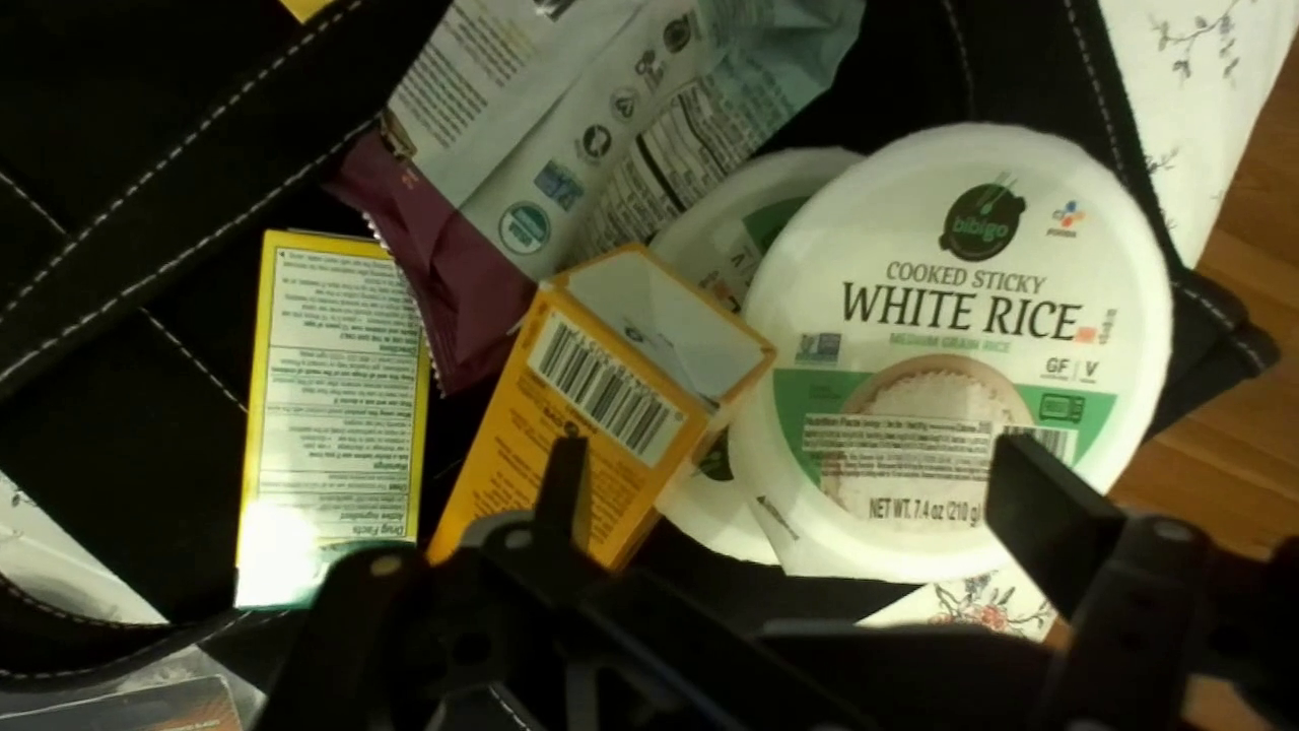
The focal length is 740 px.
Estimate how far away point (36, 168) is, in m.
0.212
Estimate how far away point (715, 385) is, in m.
0.176
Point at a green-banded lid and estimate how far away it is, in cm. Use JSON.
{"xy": [953, 304], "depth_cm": 21.4}
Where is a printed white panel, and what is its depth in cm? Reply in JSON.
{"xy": [336, 407], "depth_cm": 21.0}
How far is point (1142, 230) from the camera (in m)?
0.211
